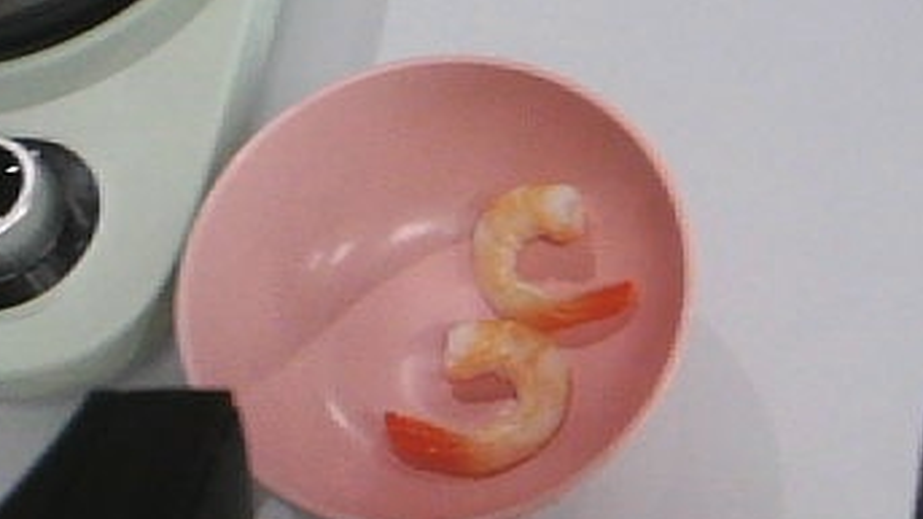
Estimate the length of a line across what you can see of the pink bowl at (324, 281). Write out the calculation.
Real span ≈ 12.7 cm
Opposite edges: (309, 99), (569, 484)
Span in the image = √((569 − 309)² + (484 − 99)²) = 465 px
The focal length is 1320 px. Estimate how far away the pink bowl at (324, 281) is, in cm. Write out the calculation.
Depth = focal length × real span ÷ span in the image = 1320 × 12.7 ÷ 465 = 36.1 cm
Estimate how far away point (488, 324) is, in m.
0.381
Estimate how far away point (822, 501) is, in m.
0.368
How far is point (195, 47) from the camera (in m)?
0.384
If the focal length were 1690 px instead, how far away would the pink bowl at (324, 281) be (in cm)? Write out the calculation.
Depth = focal length × real span ÷ span in the image = 1690 × 12.7 ÷ 465 = 46.2 cm
